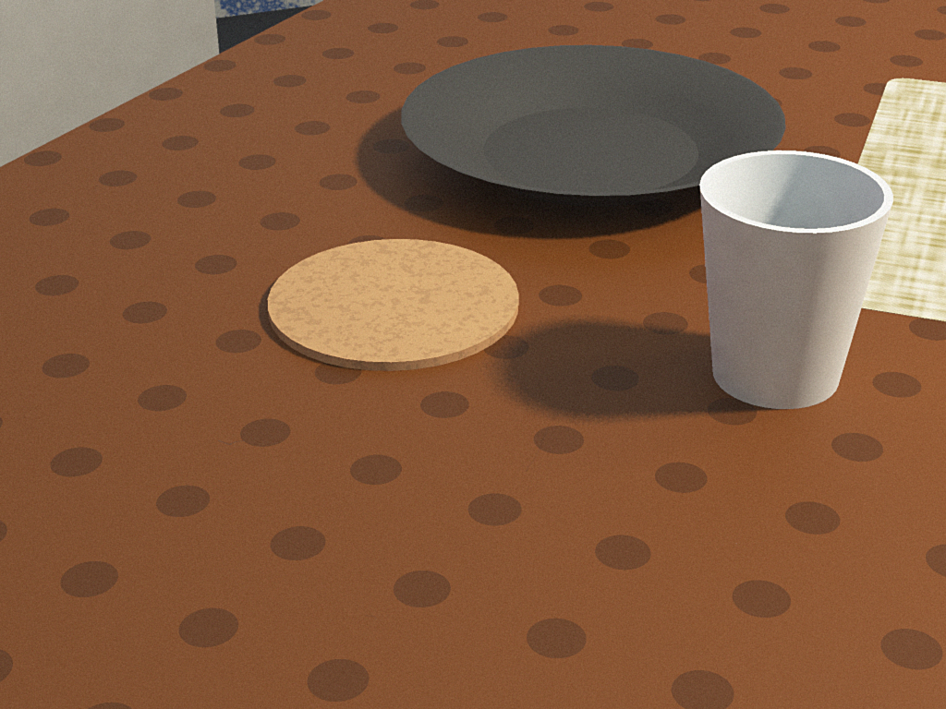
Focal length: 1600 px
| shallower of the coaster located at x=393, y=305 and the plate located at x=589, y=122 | The coaster. |
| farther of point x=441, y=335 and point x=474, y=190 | Point x=474, y=190. |
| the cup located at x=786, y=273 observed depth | 552 mm. |
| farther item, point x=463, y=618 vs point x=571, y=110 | Point x=571, y=110. |
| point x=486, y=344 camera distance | 628 mm. |
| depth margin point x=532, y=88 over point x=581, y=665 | 358 mm. |
